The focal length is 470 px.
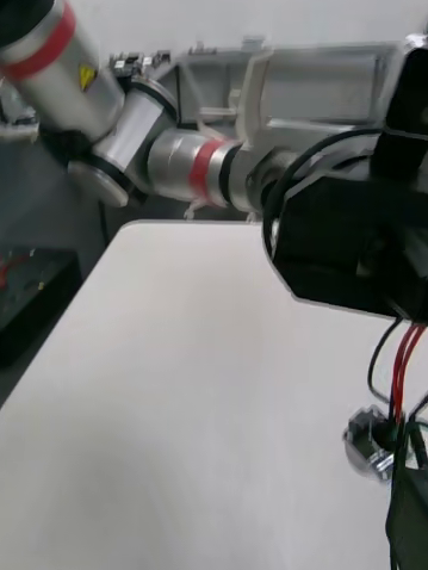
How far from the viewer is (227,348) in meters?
0.775

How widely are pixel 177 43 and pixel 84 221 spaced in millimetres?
2601

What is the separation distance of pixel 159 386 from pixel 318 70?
4.470 meters

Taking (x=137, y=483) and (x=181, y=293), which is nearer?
(x=137, y=483)

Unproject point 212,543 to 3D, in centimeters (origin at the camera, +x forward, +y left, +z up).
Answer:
(51.1, 0.2, -27.2)

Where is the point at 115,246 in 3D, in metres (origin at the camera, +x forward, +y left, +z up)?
(1.109, 0.237, 0.093)

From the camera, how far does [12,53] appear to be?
0.337 metres

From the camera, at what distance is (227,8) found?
168.62 inches

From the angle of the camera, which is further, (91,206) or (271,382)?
(91,206)

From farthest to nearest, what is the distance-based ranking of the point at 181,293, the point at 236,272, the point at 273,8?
the point at 273,8, the point at 236,272, the point at 181,293

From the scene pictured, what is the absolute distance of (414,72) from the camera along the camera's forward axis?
0.209 meters

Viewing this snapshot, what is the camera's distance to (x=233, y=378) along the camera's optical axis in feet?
2.356

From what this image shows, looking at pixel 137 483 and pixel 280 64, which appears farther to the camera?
pixel 280 64

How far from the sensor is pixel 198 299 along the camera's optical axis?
900mm

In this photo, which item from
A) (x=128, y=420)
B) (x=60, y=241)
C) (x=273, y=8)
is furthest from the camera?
(x=273, y=8)

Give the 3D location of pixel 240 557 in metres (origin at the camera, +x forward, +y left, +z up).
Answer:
(0.499, -0.026, -0.278)

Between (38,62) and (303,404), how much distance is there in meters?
0.536

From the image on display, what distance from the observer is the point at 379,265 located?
22.6cm

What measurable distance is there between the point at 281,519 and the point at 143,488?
16.1 cm

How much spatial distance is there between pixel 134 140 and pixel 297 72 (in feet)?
14.953

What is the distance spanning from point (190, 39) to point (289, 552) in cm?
481.3

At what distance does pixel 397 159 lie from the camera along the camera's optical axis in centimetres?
25.1

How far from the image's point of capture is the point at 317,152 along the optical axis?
29.8 cm
